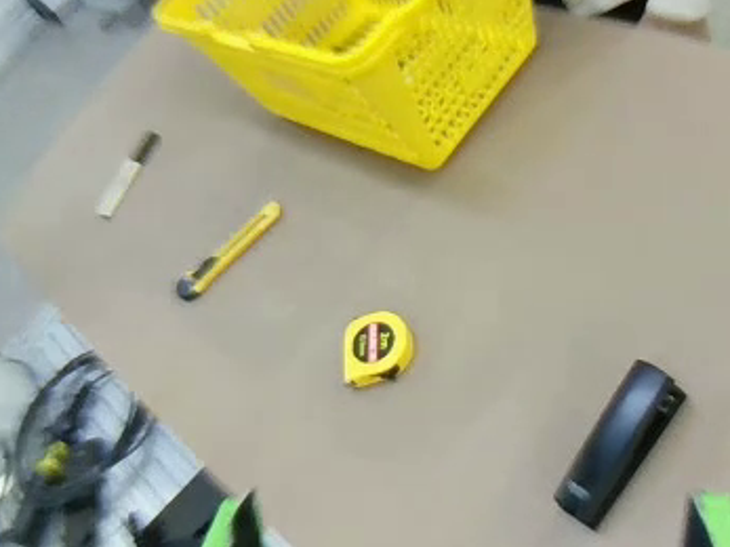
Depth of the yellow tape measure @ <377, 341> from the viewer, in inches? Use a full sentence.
The distance from the camera to the yellow tape measure @ <377, 341> is 24.9 in.
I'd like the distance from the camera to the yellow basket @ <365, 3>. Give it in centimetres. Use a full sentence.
Seen from the camera, the yellow basket @ <365, 3> lies at a depth of 90.8 cm.
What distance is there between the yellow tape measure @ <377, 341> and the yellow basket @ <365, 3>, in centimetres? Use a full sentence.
In the real scene, the yellow tape measure @ <377, 341> and the yellow basket @ <365, 3> are separated by 48.4 cm, point to point.
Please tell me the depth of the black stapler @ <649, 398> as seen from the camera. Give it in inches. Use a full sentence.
The black stapler @ <649, 398> is at a depth of 19.3 in.
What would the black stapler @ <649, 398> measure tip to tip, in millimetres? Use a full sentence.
The object referred to as the black stapler @ <649, 398> is roughly 112 mm long.
